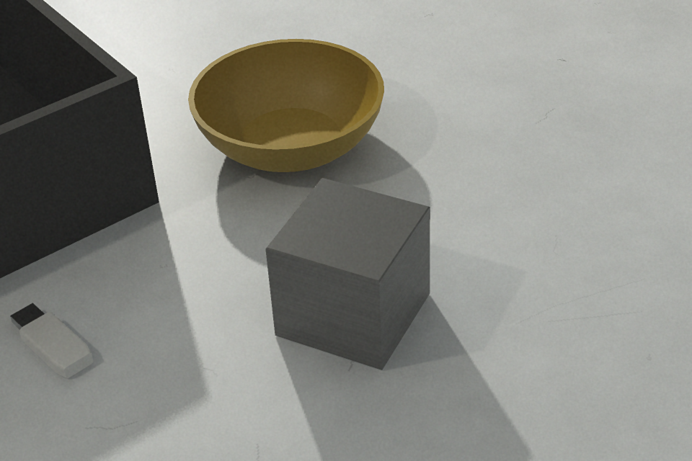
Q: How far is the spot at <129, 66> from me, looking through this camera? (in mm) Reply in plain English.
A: Estimated at 722 mm.
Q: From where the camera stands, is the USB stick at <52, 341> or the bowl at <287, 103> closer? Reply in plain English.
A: That's the USB stick.
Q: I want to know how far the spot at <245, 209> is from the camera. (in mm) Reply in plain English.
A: 618 mm, roughly.
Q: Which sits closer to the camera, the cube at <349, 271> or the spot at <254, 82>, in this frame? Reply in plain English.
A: The cube at <349, 271> is in front.
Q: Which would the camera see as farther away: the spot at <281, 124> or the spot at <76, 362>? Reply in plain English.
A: The spot at <281, 124> is more distant.
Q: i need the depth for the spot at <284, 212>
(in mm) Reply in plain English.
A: Close to 614 mm.
